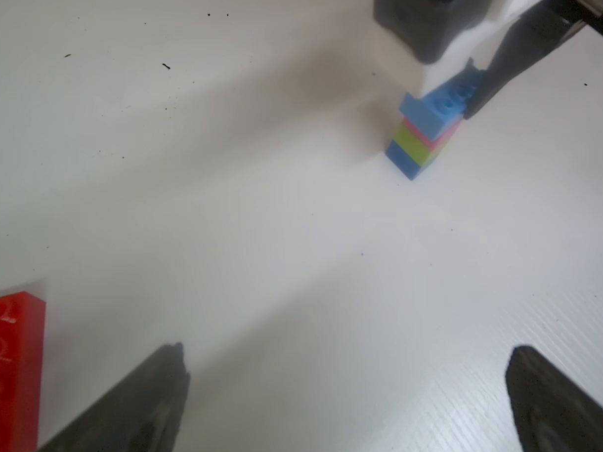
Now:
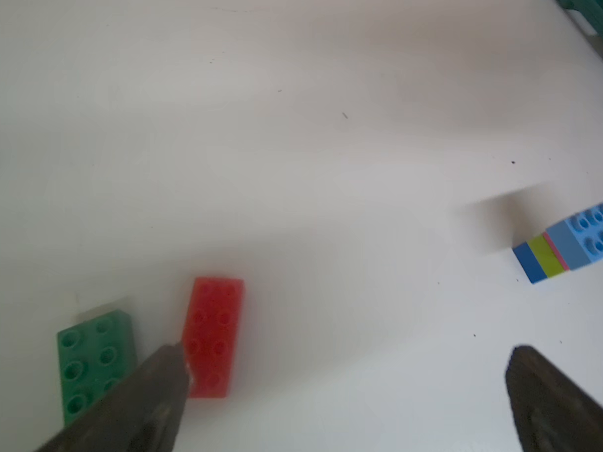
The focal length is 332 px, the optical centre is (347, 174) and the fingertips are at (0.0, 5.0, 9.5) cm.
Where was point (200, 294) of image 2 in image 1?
out of view
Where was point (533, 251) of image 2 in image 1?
[401, 145]
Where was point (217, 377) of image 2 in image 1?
out of view
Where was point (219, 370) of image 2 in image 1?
out of view
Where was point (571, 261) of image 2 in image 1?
[437, 139]
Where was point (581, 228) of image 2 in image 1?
[446, 109]
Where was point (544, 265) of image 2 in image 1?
[415, 154]
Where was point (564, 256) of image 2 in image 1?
[429, 137]
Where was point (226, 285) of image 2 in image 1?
out of view
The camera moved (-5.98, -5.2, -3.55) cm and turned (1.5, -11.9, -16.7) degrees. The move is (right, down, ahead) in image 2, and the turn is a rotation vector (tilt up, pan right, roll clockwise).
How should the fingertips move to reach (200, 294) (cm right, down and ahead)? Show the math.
Match in image 1: out of view, so can't triangulate
Depth ≈ 21.1 cm
Right of the camera ≈ -9.3 cm
Down from the camera ≈ 7.2 cm
Offset = (right, down, depth) - fingertips = (-9.3, 7.2, 21.1) - (0.0, 5.0, 9.5) = (-9.3, 2.2, 11.6) cm
If I closed now, would that point be between the fingertips? no
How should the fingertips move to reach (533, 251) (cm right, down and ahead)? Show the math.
Match in image 1: (401, 145)
Lens distortion: small, but non-square pixels can throw off triangulation
Depth ≈ 28.0 cm
Right of the camera ≈ 15.7 cm
Down from the camera ≈ 6.1 cm
Offset = (right, down, depth) - fingertips = (15.7, 6.1, 28.0) - (0.0, 5.0, 9.5) = (15.7, 1.1, 18.5) cm
If I closed now, would that point be between the fingertips? no
